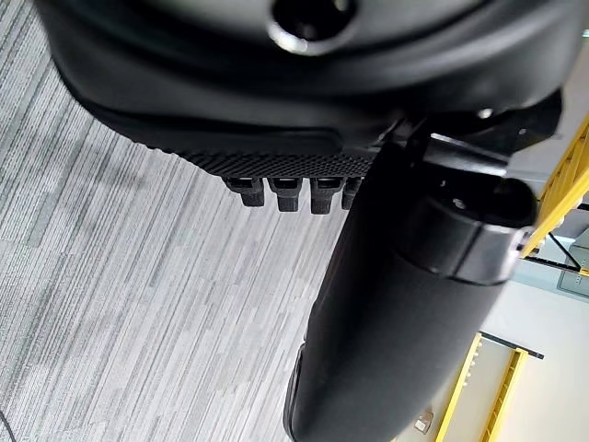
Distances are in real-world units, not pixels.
point [213, 276] / point [207, 267] distance: 5.5 centimeters.
point [207, 267] depth: 94.2 centimeters.
point [213, 276] vs point [373, 389] depth delta: 89.5 centimeters.
point [169, 420] depth estimate: 103.1 centimeters.
point [140, 195] vs point [386, 134] nearer: Point [386, 134].
